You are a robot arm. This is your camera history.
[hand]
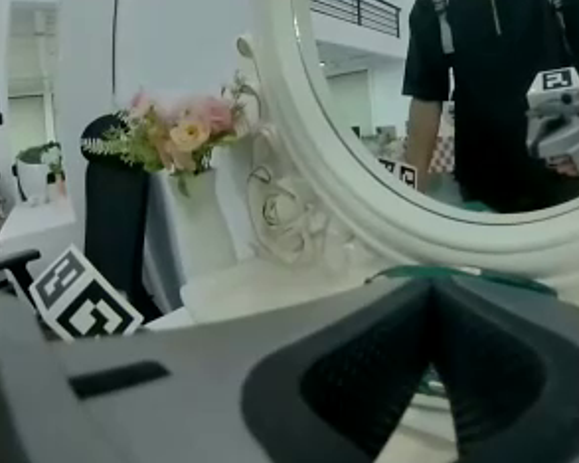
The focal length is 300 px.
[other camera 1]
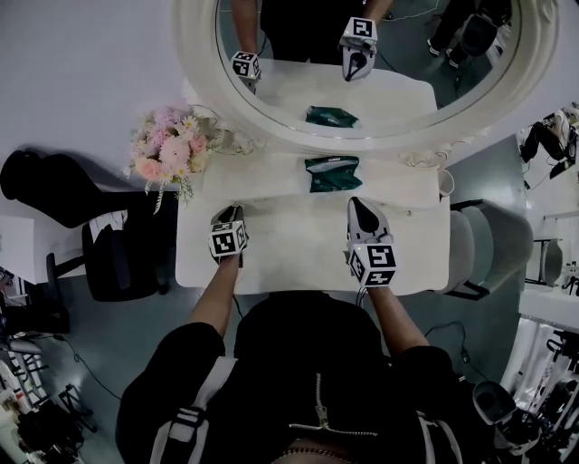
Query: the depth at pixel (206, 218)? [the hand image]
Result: 501 millimetres
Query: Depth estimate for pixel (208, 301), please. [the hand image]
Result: 431 millimetres
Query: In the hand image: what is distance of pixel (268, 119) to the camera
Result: 379 millimetres
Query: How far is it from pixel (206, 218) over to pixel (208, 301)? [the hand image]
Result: 130 millimetres
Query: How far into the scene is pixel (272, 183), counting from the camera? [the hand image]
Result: 423 millimetres
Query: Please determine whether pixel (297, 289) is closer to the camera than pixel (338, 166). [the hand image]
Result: No
